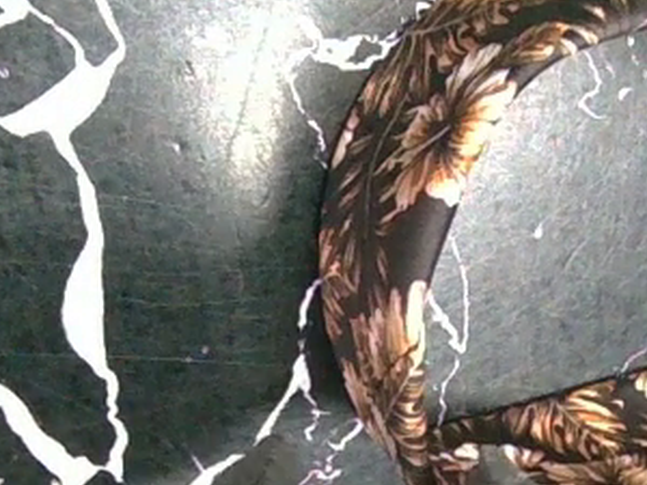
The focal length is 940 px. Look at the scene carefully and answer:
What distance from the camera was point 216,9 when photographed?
0.473 feet

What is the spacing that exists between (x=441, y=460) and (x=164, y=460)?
50 mm

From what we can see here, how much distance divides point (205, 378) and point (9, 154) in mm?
49

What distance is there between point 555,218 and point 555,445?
4.4 centimetres

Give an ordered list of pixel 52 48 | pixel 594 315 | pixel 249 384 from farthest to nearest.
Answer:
1. pixel 594 315
2. pixel 249 384
3. pixel 52 48

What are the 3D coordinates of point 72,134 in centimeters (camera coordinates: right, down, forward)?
(-3.7, -1.5, 14.3)

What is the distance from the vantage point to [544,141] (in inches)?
6.68

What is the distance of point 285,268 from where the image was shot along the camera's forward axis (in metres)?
0.161

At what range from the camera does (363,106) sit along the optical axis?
0.152 m

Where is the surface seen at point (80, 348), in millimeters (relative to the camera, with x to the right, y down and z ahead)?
(-39, 17, 154)

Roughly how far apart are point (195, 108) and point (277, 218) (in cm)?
2.3

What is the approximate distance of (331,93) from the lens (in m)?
0.154

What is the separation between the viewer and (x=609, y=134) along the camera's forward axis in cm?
17.3

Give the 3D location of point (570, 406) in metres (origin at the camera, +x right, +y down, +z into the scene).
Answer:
(0.051, 0.033, 0.185)

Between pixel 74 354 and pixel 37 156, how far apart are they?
33 millimetres

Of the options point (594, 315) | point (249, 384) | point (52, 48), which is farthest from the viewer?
point (594, 315)

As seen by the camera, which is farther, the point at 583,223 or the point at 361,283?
the point at 583,223

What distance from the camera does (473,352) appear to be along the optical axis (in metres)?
0.180

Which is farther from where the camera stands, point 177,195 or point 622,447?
point 622,447

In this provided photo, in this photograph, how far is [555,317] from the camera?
18.4 cm

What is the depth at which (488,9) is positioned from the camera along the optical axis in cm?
14.2
